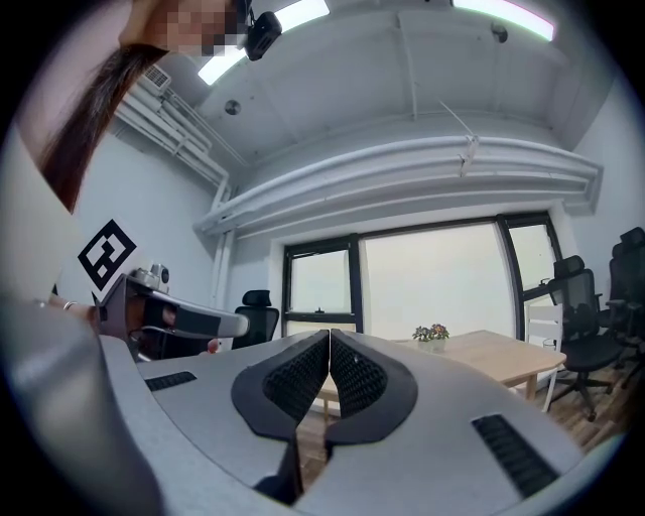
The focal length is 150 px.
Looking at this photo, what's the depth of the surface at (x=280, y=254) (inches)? 73.7 in
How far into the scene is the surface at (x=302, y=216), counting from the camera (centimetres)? 166.2 cm
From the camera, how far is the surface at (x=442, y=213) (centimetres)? 117.6 cm
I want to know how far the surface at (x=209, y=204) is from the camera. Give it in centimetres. 194.8 cm
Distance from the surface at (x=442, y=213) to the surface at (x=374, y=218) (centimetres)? 65.2 cm
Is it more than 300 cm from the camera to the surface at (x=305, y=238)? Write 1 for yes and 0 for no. 0
